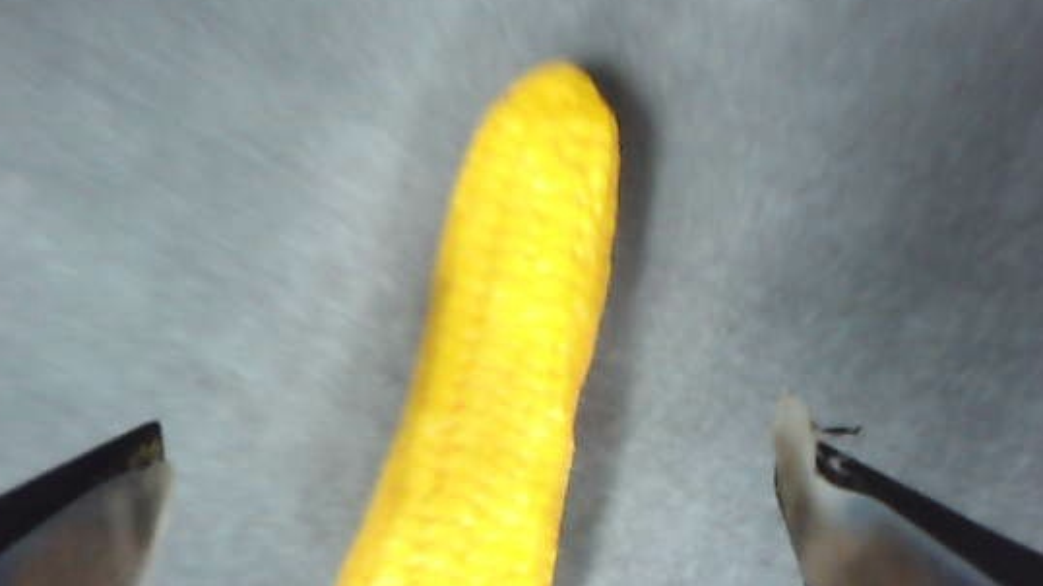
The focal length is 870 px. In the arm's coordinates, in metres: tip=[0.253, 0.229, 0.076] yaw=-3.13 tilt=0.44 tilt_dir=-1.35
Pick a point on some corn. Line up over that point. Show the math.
Corn: at (495, 379)
Going straight down, the gripper lands at: (494, 427)
Offset right in the image ≈ 0.000 m
Offset up in the image ≈ 0.009 m
Image right, in the arm's axes = (cos(yaw), sin(yaw)) = (cos(-3.13), sin(-3.13)) = (-1.000, -0.012)
Image up, in the arm's axes = (-sin(yaw), cos(yaw)) = (0.012, -1.000)
Move = offset right * image right + offset up * image up = 0.000 * (-1.000, -0.012) + 0.009 * (0.012, -1.000) = (0.000, -0.009) m
Goal = tip + move = (0.253, 0.229) + (0.000, -0.009) = (0.253, 0.220) m
Length of the move = sqrt(0.000^2 + (-0.009)^2) = 0.009 m
Lined up before moving (within 0.02 m)? 0.009 < 0.02, so yes
